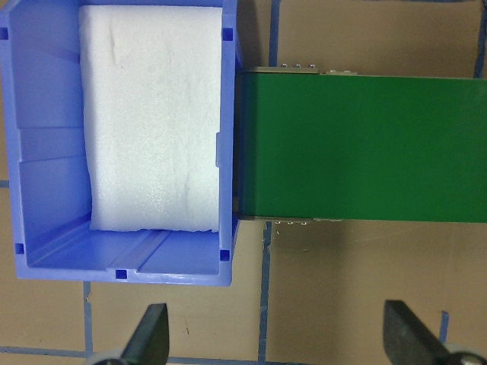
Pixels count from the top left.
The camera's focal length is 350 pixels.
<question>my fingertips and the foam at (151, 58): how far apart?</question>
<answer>0.327 m</answer>
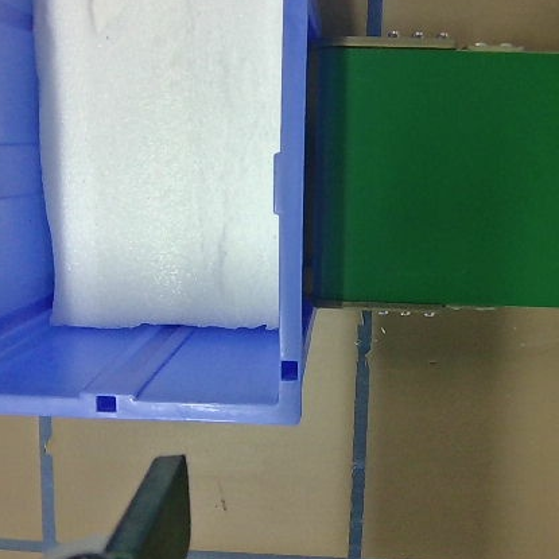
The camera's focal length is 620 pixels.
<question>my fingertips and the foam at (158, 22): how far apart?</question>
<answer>0.327 m</answer>
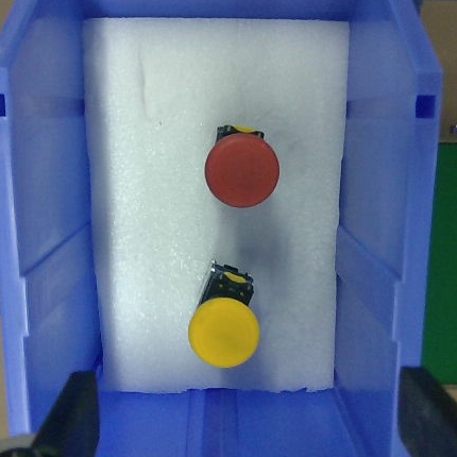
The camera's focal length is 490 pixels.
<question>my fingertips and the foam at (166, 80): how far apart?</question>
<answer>0.209 m</answer>
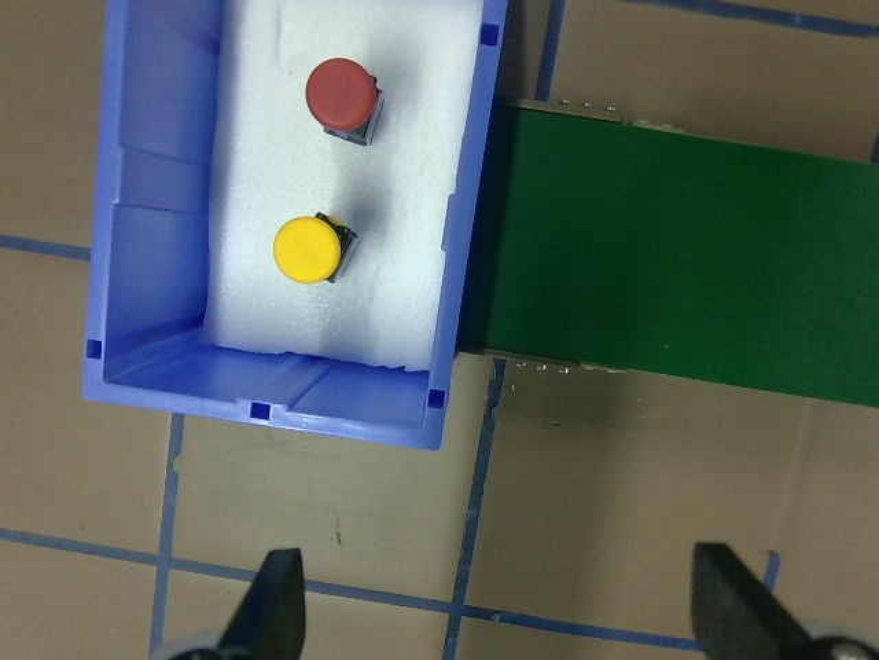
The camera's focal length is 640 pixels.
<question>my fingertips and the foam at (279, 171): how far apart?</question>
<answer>0.340 m</answer>
